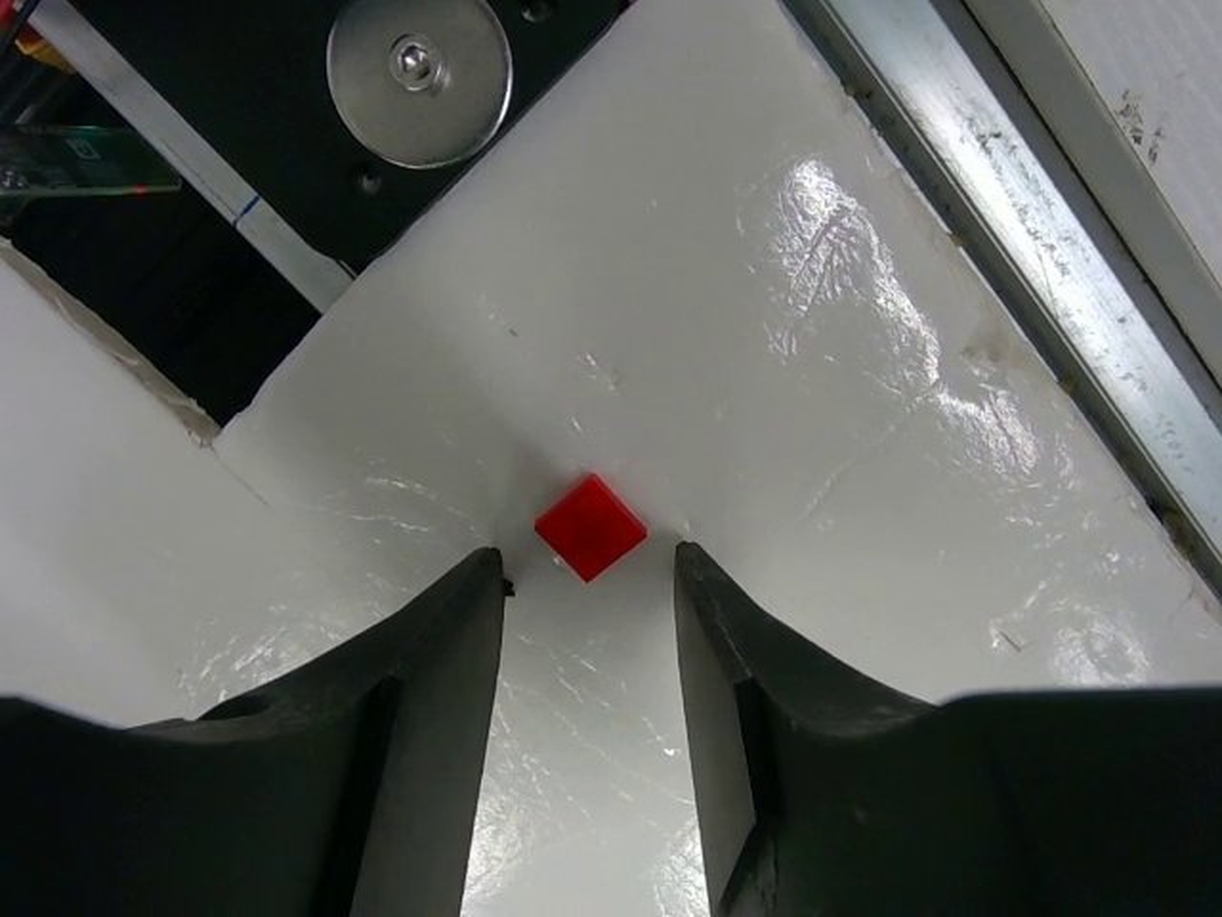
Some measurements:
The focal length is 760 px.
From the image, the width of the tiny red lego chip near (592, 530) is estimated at 16 millimeters.
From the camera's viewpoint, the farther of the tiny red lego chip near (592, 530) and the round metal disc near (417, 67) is the tiny red lego chip.
